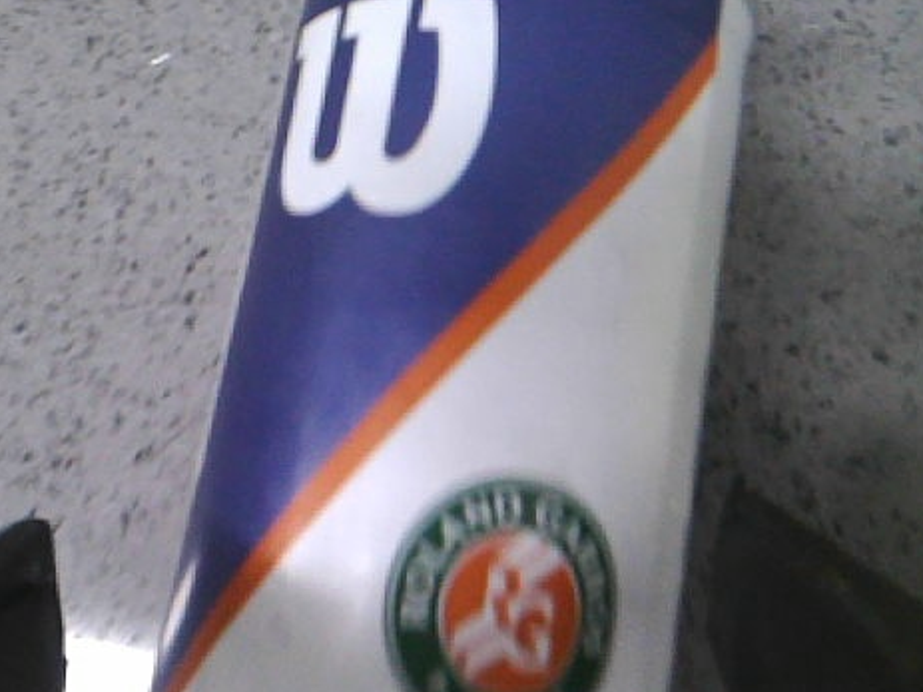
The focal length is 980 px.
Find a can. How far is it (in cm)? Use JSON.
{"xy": [421, 617], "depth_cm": 11.2}
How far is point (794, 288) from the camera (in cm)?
18.8
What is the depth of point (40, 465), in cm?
19.9
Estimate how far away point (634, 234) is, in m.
0.124
